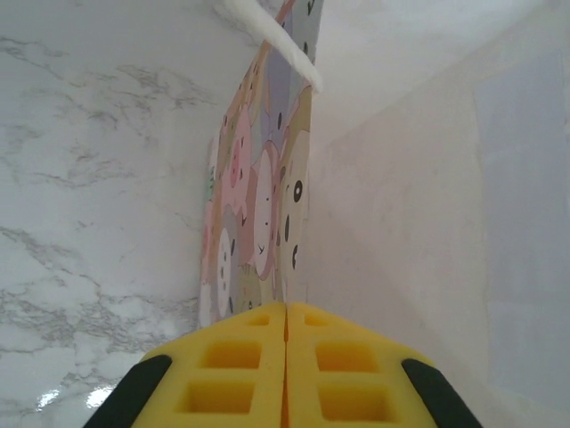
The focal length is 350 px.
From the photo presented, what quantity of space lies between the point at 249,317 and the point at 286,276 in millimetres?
22

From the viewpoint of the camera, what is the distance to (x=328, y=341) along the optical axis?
71mm

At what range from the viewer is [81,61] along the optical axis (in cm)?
32.2

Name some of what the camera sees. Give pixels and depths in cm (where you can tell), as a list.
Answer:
- table (90, 178): 31.7 cm
- paper bag (259, 205)

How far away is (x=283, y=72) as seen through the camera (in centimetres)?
11.7

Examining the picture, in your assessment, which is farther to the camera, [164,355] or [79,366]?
[79,366]

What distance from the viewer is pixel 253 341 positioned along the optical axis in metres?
0.071

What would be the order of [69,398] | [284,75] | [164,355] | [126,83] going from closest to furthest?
[164,355] → [284,75] → [69,398] → [126,83]

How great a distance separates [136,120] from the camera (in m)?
0.335

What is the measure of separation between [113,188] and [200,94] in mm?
129

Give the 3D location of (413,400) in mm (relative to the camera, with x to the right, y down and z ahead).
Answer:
(20, 28, 52)

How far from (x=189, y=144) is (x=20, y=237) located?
6.61 inches

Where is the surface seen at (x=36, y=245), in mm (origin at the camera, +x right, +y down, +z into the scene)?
(-215, 28, 298)

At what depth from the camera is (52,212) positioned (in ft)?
0.999

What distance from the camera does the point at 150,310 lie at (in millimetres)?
325

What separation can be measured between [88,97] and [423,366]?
35.9 cm

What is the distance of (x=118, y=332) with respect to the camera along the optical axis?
315 millimetres

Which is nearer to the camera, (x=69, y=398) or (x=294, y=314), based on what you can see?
(x=294, y=314)
